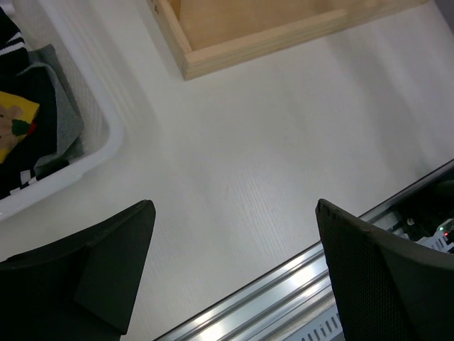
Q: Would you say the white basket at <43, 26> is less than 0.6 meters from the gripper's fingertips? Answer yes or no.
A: yes
